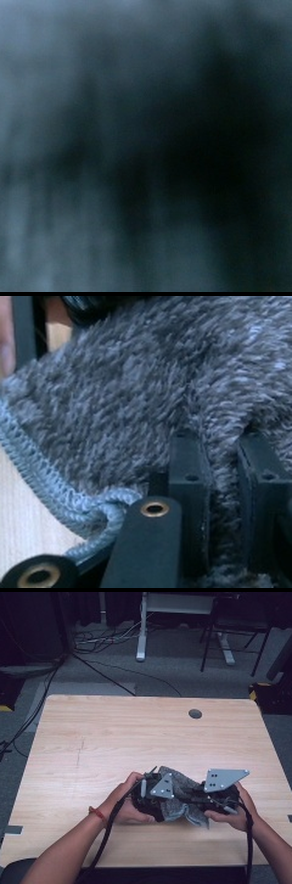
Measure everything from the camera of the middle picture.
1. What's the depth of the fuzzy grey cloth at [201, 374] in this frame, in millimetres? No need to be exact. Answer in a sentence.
I'd say 91 millimetres.
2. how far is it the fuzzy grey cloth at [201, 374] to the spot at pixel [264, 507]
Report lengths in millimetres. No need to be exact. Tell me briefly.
Estimated: 39 millimetres.
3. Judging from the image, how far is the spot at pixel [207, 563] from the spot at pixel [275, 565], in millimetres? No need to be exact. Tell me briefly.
Around 16 millimetres.
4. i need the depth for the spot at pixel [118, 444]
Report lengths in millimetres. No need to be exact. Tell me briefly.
90 millimetres from the camera.
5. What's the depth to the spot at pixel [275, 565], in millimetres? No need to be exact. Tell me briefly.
Looks like 75 millimetres.
